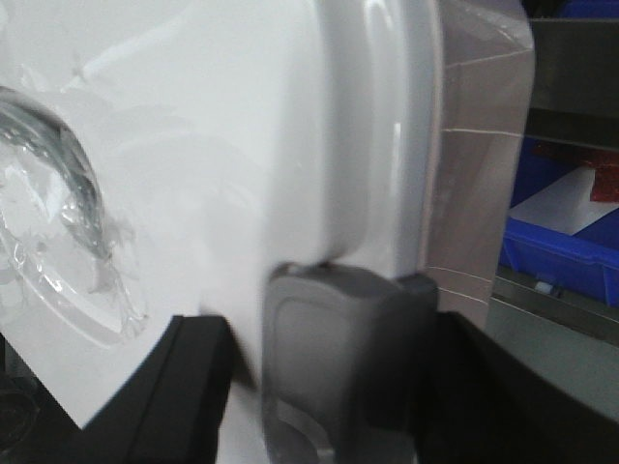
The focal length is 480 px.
In this image, the depth of the matching latch seen at 338,338 is roughly 3.2 inches.
Comparing the spot at pixel 303,419 with the spot at pixel 104,400, the object at greater depth is the spot at pixel 104,400.
Seen from the camera, the spot at pixel 73,191 lies at a depth of 5.6 inches.
